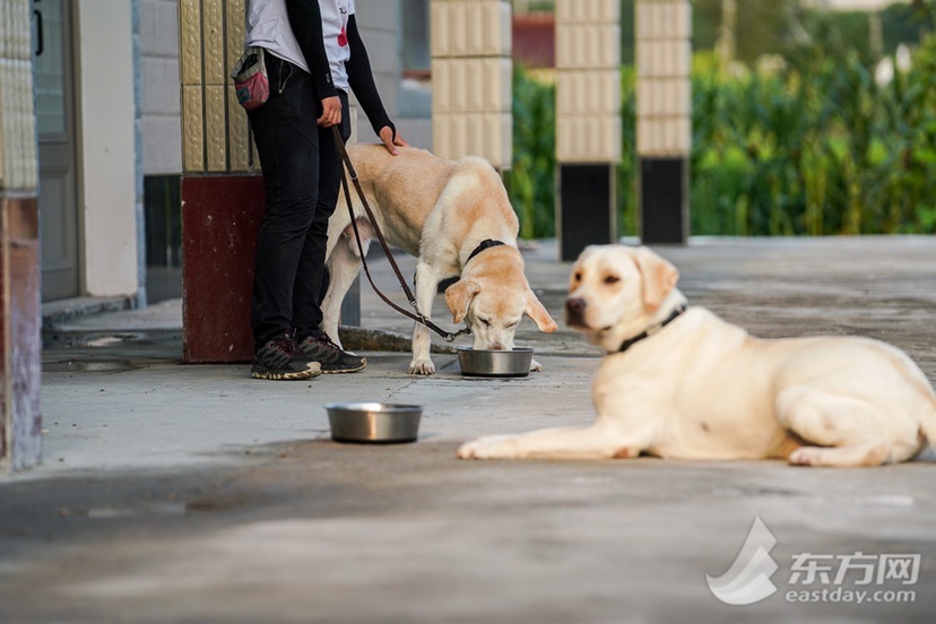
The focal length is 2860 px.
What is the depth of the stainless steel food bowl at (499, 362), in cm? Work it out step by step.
Endpoints: (458, 362), (532, 362)
Actual span ≈ 34.9 cm
Span in pixels = 532 - 458 = 74 px
Depth = focal length × actual span / span in pixels = 2860 × 34.9 / 74 = 1348.8 cm
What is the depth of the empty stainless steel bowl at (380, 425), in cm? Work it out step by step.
Endpoints: (328, 422), (420, 422)
Actual span ≈ 32.7 cm
Span in pixels = 420 - 328 = 92 px
Depth = focal length × actual span / span in pixels = 2860 × 32.7 / 92 = 1016.5 cm
